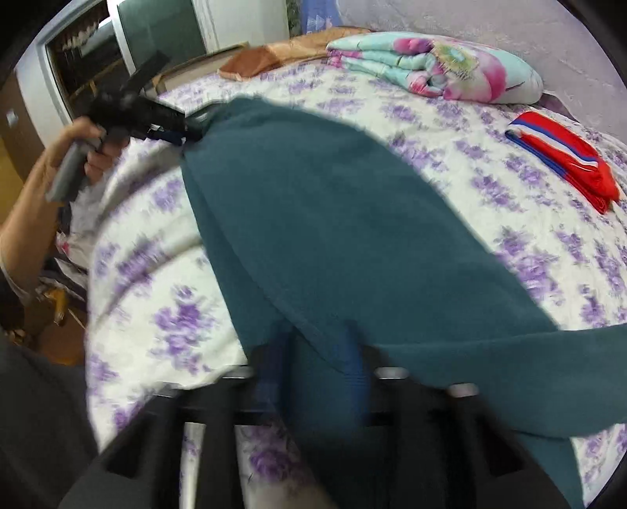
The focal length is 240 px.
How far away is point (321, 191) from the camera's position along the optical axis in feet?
0.628

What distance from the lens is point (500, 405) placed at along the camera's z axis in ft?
0.283

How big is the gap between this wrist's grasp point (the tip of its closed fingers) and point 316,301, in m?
0.019

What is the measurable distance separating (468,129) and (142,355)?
445mm

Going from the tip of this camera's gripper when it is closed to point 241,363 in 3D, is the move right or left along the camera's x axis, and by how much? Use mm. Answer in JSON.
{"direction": "left", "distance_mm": 43}

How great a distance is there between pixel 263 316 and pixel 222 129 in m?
0.261

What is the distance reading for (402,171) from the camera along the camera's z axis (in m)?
0.201

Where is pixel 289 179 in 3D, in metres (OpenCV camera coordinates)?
(-0.023, -0.076, 0.199)

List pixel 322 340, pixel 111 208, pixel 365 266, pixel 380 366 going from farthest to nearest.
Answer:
1. pixel 111 208
2. pixel 365 266
3. pixel 322 340
4. pixel 380 366

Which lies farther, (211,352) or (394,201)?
(394,201)

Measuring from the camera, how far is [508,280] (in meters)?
0.129

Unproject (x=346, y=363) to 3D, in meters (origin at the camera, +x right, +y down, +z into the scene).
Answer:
(0.016, 0.050, 0.116)

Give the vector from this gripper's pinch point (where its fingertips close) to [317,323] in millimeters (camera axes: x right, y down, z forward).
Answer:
(0, -5, 2)

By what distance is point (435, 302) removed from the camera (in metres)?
0.129

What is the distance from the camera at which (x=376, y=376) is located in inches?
3.17

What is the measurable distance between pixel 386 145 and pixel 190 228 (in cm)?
21.0

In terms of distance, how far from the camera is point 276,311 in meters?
0.139

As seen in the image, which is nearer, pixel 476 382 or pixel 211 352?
pixel 476 382

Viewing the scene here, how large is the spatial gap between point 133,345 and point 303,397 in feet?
0.433

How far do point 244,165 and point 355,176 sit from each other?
0.107m

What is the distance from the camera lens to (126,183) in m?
0.254

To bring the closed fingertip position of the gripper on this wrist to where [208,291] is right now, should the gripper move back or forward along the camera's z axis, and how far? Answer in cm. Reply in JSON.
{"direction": "forward", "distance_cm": 2.9}

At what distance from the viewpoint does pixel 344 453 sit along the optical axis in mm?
91

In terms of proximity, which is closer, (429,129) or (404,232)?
(404,232)

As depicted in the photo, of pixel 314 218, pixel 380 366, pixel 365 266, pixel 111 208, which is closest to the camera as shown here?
pixel 380 366

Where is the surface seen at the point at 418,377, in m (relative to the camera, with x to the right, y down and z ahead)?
(0.053, 0.057, 0.106)

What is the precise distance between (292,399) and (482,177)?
0.259m
